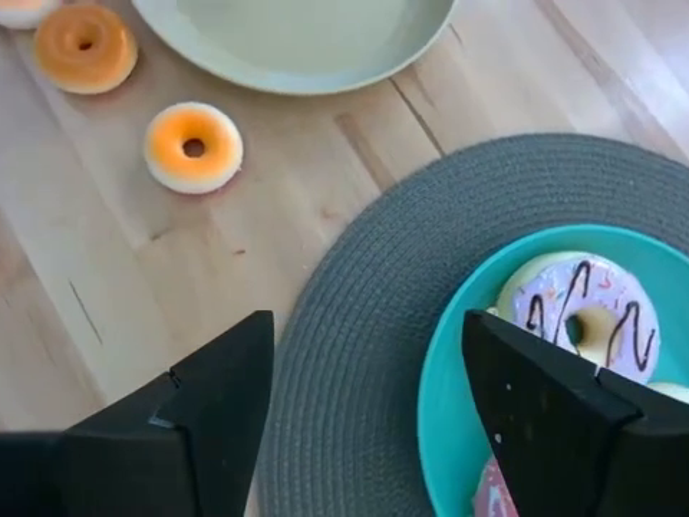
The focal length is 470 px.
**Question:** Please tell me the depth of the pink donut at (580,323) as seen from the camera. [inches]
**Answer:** 9.4 inches

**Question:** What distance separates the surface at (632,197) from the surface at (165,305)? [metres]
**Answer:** 0.280 metres

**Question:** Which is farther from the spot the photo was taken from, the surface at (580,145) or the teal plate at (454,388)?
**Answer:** the surface at (580,145)

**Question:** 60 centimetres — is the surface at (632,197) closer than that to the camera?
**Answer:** yes

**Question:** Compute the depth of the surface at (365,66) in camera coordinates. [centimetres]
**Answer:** 27.0 centimetres

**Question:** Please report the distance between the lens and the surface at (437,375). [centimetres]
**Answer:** 22.9 centimetres

